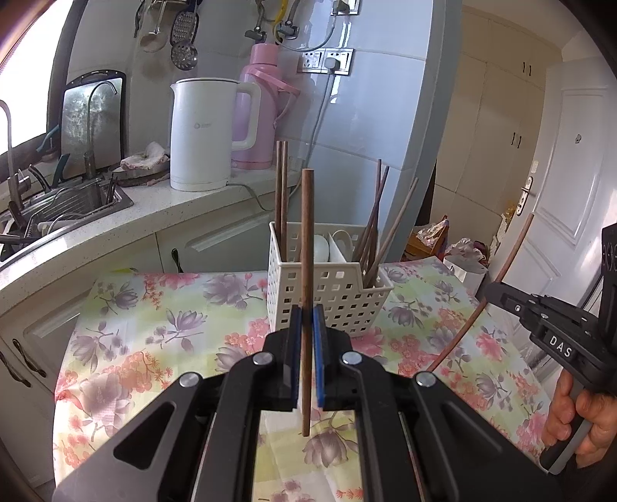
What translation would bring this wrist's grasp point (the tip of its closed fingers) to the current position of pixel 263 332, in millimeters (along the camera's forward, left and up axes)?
(192, 62, -76)

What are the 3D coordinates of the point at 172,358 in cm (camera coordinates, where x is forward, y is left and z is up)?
(25.1, 17.5, -13.5)

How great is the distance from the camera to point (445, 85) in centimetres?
50.6

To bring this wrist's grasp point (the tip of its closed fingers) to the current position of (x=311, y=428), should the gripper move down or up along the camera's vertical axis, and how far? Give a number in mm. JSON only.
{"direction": "down", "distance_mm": 161}

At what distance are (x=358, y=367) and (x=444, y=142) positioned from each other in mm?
2357

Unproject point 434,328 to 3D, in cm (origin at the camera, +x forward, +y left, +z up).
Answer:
(37.4, -23.1, -13.5)

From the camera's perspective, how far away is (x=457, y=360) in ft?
1.030

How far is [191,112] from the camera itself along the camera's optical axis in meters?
0.373

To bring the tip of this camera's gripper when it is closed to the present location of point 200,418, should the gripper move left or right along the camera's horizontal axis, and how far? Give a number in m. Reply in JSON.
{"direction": "left", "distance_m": 0.034}

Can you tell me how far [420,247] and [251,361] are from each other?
190.5 centimetres

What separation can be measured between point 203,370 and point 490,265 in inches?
76.36

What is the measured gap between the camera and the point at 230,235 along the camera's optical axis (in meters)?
0.610

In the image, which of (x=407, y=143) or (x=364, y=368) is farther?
(x=407, y=143)

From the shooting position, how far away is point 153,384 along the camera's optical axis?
214 millimetres

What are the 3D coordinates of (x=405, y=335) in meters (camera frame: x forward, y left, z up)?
(0.354, -0.163, -0.134)

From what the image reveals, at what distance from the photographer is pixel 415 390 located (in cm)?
6.2

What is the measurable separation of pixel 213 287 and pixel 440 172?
2.241 meters

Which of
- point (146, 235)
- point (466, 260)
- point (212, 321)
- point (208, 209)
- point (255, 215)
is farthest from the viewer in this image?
point (466, 260)

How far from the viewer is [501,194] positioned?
1614mm

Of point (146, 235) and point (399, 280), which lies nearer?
point (146, 235)

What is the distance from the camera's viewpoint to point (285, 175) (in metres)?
0.259

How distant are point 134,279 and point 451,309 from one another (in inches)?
24.48

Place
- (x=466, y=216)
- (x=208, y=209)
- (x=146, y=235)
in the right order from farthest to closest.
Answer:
(x=466, y=216), (x=208, y=209), (x=146, y=235)

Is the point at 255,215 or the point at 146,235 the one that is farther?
the point at 255,215

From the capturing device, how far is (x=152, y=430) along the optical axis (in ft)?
0.145

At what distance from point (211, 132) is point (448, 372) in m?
0.616

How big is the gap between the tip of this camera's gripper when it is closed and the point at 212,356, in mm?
211
